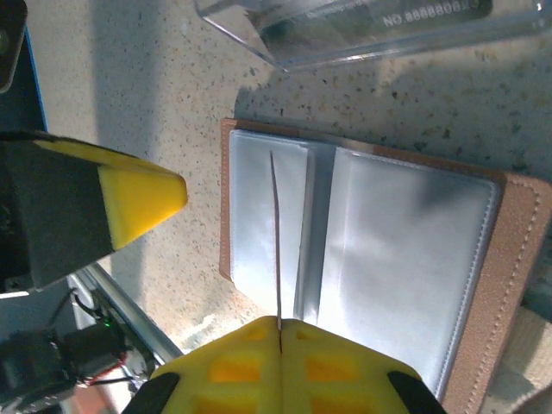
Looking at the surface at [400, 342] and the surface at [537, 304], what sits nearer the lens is the surface at [537, 304].
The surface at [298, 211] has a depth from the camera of 0.155 metres.
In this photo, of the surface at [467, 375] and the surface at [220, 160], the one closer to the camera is the surface at [467, 375].
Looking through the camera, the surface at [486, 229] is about 0.101 metres away.
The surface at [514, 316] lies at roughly 0.101 metres from the camera.
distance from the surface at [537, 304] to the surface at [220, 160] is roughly 0.172 metres
